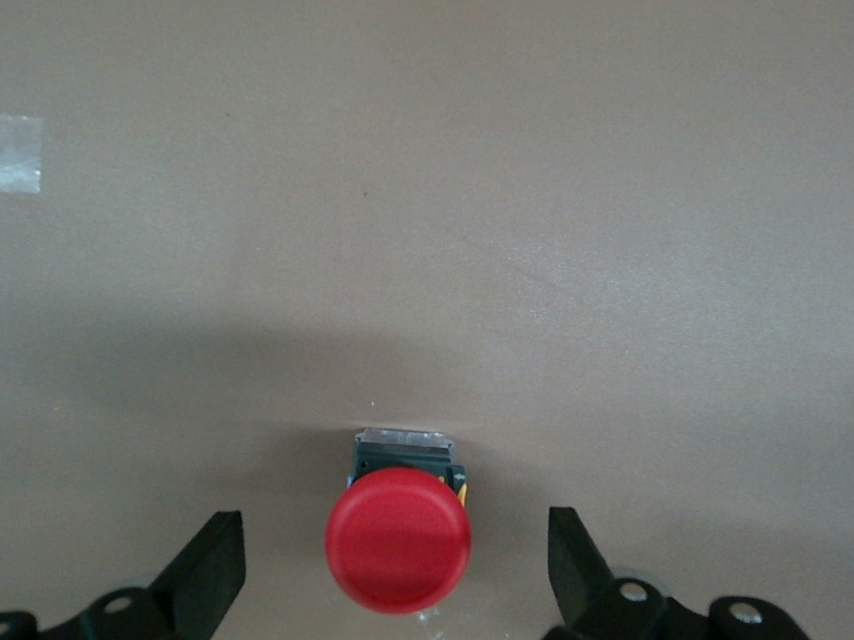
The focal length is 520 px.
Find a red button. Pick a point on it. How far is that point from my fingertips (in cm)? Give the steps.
Where the fingertips would meet: at (398, 521), depth ~ 16.4 cm
Red button: at (398, 532), depth ~ 13.5 cm
Forward = object depth - fingertip depth = 13.5 - 16.4 = -2.9 cm
Right of the fingertips ~ 0.2 cm
Down from the fingertips ~ -0.8 cm
Straight-line distance = sqrt(forward**2 + right**2 + down**2) = sqrt((-2.9)**2 + 0.2**2 + (-0.8)**2) = 3.0 cm
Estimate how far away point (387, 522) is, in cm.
13.5
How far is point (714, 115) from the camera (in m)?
0.208
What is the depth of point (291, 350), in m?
0.204
